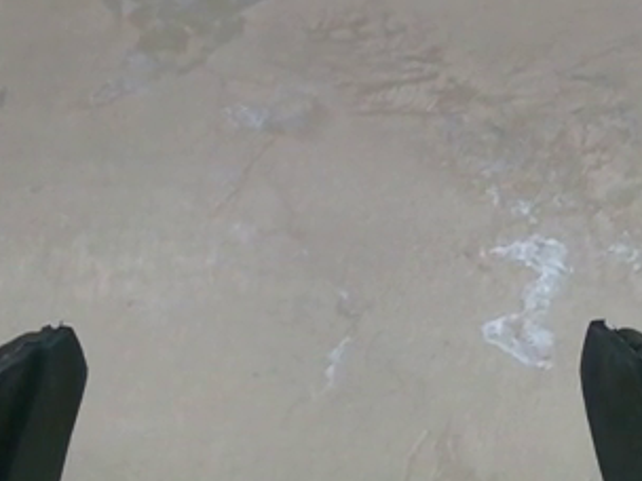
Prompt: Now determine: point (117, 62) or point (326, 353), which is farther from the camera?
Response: point (117, 62)

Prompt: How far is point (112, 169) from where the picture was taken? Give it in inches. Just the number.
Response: 18

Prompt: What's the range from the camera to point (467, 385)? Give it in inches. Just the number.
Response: 16

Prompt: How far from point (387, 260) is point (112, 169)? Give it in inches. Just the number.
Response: 6

